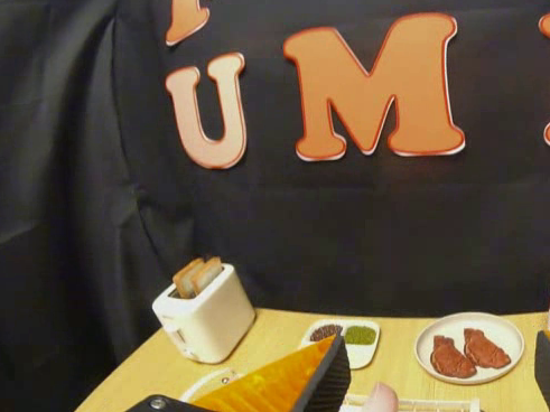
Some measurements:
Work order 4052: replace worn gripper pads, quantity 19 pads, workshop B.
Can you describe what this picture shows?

A gripper reaches over a wooden table holding a toaster with bread, a plate of what look like brown pieces of meat and a small divided dish, with large orange letters on a black cloth behind.

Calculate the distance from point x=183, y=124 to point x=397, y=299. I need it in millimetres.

716 millimeters.

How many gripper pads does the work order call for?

19 pads

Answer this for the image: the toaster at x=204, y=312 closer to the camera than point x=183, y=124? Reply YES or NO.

YES.

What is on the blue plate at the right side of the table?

The plate is white, not blue, and it holds two brown pieces that look like meat.

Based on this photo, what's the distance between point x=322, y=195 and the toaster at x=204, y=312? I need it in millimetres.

365 millimeters.

